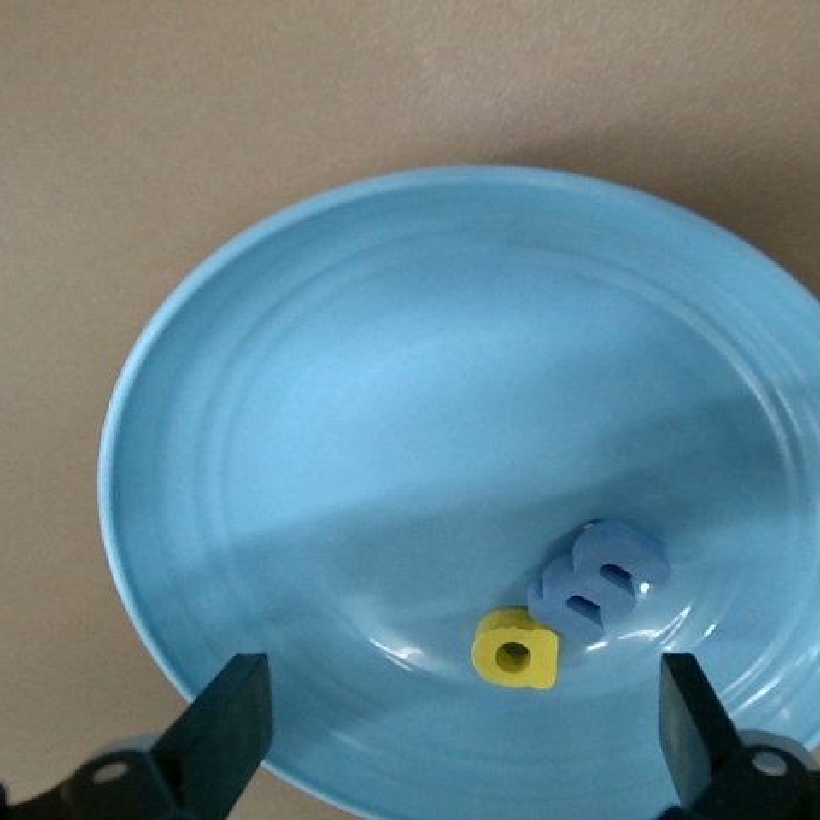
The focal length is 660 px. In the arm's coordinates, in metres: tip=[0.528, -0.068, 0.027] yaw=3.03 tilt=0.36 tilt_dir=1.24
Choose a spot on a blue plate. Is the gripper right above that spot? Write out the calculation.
Blue plate: at (385, 410)
Where the gripper would land: (480, 593)
Offset right in the image ≈ -0.022 m
Offset up in the image ≈ 0.056 m
Image right, in the arm's axes = (cos(yaw), sin(yaw)) = (cos(3.03), sin(3.03)) = (-0.994, 0.111)
Image up, in the arm's axes = (-sin(yaw), cos(yaw)) = (-0.111, -0.994)
Move = offset right × image right + offset up × image up = -0.022 × (-0.994, 0.111) + 0.056 × (-0.111, -0.994) = (0.016, -0.058) m
Goal = tip + move = (0.528, -0.068) + (0.016, -0.058) = (0.544, -0.126) m
Distance to move = √(0.016² + (-0.058)²) = 0.060 m
Lined up (within 0.02 m)? 0.060 ≥ 0.02, so no
